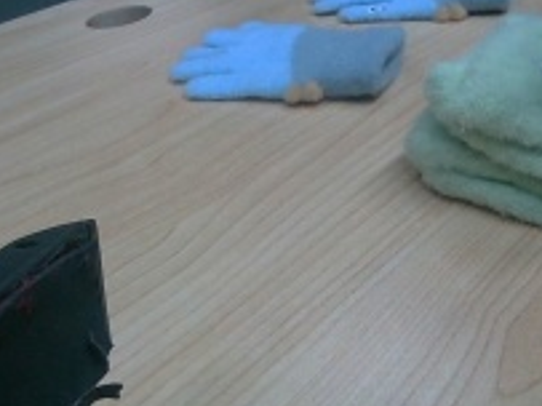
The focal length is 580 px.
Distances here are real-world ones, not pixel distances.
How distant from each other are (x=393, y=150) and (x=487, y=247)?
7.0 cm

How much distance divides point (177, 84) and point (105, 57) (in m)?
0.082

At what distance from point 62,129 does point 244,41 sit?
11.2 cm

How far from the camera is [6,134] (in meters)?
0.311

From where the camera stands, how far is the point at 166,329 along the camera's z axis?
179 mm

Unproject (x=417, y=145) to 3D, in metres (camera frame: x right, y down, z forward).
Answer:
(0.053, -0.021, 0.207)

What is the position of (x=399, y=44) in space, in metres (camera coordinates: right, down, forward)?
(0.067, -0.082, 0.298)

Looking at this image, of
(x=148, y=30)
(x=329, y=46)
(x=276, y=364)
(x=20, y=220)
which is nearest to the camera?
(x=276, y=364)

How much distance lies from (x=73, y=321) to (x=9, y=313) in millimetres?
13

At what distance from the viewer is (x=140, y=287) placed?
0.647 feet

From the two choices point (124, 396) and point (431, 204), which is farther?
point (431, 204)

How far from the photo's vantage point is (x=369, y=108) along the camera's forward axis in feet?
0.907

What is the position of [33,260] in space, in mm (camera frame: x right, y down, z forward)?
(-30, 7, 77)

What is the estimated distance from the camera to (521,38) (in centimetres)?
19.5

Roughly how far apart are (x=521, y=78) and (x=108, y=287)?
0.153 m

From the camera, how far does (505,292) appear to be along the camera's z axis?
169 millimetres

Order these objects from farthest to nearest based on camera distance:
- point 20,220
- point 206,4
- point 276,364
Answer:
point 206,4 > point 20,220 > point 276,364

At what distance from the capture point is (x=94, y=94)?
13.34 inches

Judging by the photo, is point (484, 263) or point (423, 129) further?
point (423, 129)

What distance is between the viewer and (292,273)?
0.625ft

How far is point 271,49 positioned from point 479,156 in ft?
0.531

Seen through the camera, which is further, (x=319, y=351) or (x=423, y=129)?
(x=423, y=129)

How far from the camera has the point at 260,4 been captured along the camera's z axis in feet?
1.428
